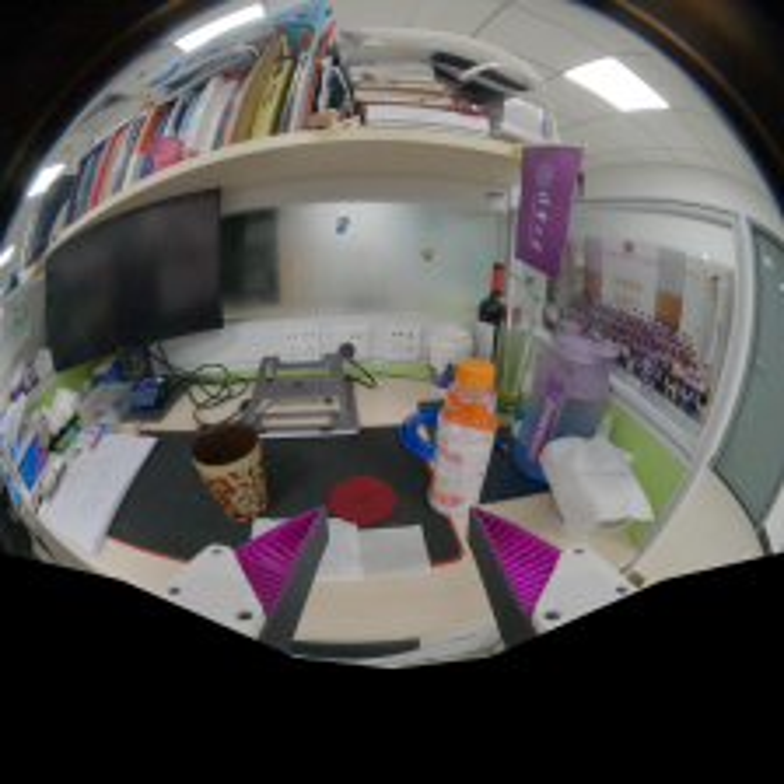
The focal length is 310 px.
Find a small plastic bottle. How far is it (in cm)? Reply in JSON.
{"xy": [467, 421], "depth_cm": 28.7}
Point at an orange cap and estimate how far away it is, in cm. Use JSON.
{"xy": [477, 372], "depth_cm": 27.2}
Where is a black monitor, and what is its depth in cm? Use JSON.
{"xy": [152, 274], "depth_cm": 45.3}
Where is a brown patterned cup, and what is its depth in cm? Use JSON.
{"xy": [225, 446], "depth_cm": 34.2}
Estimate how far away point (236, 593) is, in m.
0.066
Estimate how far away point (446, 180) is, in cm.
54.6
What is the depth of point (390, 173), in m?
0.515
